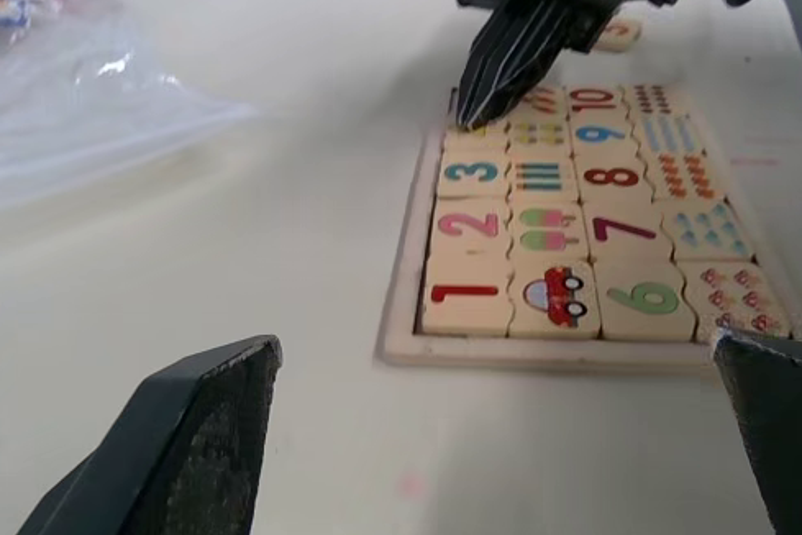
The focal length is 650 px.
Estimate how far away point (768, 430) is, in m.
0.087
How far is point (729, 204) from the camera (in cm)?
25.0
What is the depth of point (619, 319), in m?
0.198
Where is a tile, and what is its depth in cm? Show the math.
Pixel: (643, 307)
Opposite edges: (599, 301), (684, 301)
Apparent size = 684 - 599 = 85 px
True size: about 2.7 cm
Depth = focal length * true size / apparent size = 650 * 2.7 / 85 = 20.6 cm
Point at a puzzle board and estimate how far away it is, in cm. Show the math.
Pixel: (578, 237)
Opposite edges: (403, 230), (758, 225)
Apparent size = sqrt((758 - 403)^2 + (230 - 225)^2) = 355 px
True size: about 13.1 cm
Depth = focal length * true size / apparent size = 650 * 13.1 / 355 = 24.0 cm
